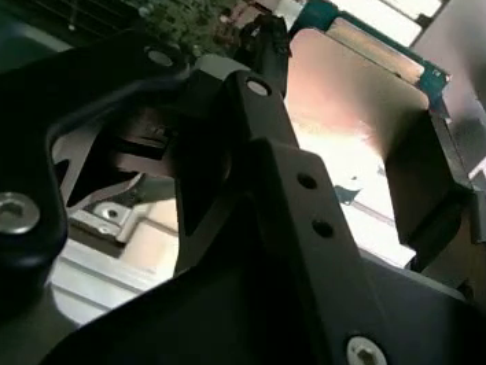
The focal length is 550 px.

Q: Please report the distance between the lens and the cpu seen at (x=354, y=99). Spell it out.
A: Fifteen centimetres.
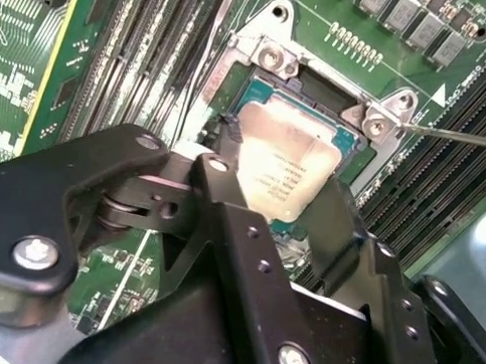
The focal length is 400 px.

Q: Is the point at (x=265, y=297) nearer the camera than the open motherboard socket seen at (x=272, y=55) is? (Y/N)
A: Y.
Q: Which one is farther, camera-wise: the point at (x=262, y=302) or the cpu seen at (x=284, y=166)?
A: The cpu seen at (x=284, y=166).
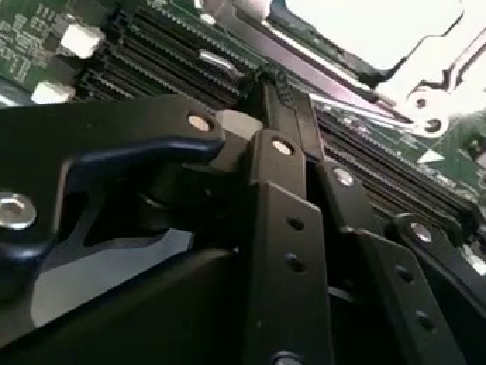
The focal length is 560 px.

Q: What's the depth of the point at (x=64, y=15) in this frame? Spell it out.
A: Sixteen centimetres.
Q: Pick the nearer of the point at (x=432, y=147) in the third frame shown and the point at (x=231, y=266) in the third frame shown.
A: The point at (x=231, y=266) in the third frame shown.
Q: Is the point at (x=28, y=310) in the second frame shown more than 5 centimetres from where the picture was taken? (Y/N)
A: Y.
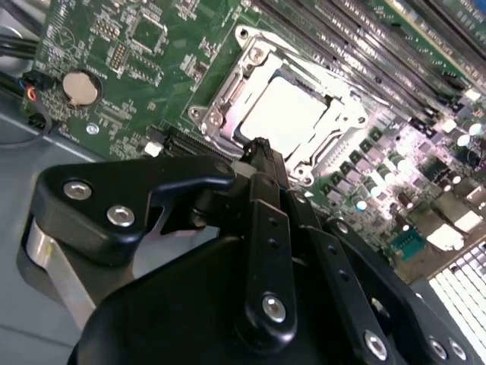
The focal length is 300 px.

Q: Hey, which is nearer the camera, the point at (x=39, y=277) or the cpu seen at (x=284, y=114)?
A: The point at (x=39, y=277).
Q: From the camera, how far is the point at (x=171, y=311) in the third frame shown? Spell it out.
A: Eight centimetres.
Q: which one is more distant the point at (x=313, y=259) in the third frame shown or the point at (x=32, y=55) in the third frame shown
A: The point at (x=32, y=55) in the third frame shown.
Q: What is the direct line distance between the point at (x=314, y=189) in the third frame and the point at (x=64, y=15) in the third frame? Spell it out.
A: Nine centimetres.
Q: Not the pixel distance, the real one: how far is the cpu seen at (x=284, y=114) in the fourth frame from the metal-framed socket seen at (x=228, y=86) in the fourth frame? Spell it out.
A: Four centimetres.
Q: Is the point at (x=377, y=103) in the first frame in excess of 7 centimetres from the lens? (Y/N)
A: Y.
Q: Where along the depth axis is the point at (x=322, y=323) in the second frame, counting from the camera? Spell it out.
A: Eight centimetres.
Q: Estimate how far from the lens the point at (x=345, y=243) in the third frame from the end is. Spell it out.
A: Twelve centimetres.
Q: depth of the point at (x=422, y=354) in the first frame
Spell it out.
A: Eight centimetres.
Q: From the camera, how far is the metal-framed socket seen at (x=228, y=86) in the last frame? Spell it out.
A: Eighteen centimetres.
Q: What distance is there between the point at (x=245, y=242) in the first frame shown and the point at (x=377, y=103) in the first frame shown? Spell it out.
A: Eight centimetres.
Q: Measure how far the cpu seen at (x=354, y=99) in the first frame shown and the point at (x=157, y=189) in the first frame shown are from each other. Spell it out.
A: Fourteen centimetres.
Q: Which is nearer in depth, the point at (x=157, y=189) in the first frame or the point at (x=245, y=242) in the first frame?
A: The point at (x=245, y=242) in the first frame.
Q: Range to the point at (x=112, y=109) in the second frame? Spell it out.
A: Fifteen centimetres.
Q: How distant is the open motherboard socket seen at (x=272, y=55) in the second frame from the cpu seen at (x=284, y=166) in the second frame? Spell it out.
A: Four centimetres.
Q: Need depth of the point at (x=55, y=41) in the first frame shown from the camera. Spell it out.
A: Thirty-eight centimetres.
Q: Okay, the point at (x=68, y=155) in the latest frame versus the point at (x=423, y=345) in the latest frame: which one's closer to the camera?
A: The point at (x=423, y=345) in the latest frame.
